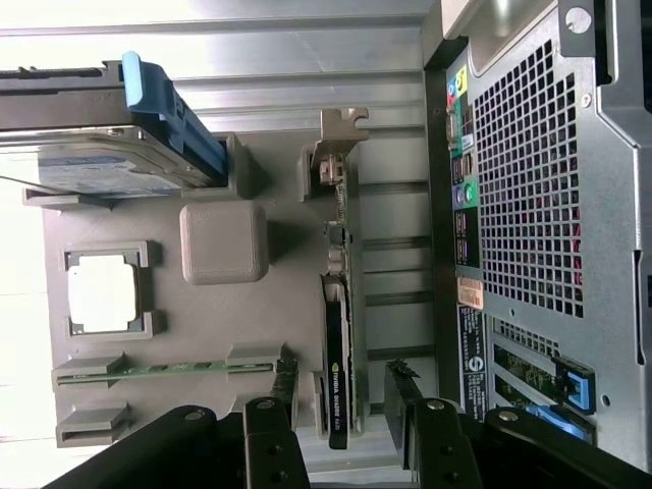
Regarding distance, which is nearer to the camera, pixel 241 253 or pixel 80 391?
pixel 241 253

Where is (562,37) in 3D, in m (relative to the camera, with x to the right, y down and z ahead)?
(0.081, -0.072, 0.134)

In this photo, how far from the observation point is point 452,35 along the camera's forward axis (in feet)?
0.75

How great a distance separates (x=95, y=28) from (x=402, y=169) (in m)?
0.24

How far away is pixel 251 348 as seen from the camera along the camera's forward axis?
278 millimetres

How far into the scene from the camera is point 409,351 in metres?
0.29

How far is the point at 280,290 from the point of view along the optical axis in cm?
28.1

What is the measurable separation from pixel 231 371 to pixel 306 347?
54 millimetres

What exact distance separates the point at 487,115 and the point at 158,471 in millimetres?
220

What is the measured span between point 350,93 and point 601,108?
0.18 meters

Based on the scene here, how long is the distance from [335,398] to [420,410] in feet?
0.38

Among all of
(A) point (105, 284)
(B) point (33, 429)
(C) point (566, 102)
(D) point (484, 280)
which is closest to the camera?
(C) point (566, 102)

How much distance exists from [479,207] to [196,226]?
165 mm

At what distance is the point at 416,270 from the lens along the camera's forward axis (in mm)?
290

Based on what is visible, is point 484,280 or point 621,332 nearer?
point 621,332

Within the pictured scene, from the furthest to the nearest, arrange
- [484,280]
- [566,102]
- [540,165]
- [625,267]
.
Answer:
[484,280] → [540,165] → [566,102] → [625,267]

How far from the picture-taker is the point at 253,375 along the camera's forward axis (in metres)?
0.27

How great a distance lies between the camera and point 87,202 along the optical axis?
9.63 inches

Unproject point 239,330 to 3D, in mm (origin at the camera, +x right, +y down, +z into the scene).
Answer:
(-60, 57, 280)

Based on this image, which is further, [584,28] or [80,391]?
[80,391]

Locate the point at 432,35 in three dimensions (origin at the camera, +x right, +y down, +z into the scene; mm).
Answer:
(69, -137, 255)

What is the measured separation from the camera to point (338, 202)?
22.1cm

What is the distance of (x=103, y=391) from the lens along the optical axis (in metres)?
0.28
